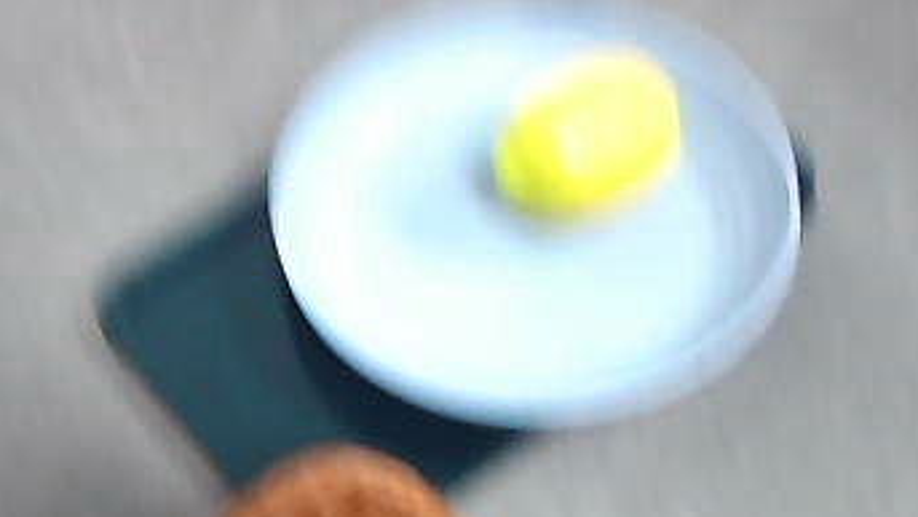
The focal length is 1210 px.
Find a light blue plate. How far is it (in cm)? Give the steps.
Location: (499, 317)
Endpoints: (271, 203), (796, 203)
Span in the image = 796 - 271 = 525 px
Physical span ≈ 20.8 cm
Distance from the camera = focal length · physical span / span in the image = 1210 · 20.8 / 525 = 47.9 cm
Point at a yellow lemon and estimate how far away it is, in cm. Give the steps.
Location: (590, 137)
Endpoints: (501, 132), (678, 132)
Span in the image = 678 - 501 = 177 px
Physical span ≈ 7.0 cm
Distance from the camera = focal length · physical span / span in the image = 1210 · 7.0 / 177 = 47.9 cm
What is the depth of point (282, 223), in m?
0.50
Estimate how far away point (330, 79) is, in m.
0.58
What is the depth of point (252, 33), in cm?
59.9
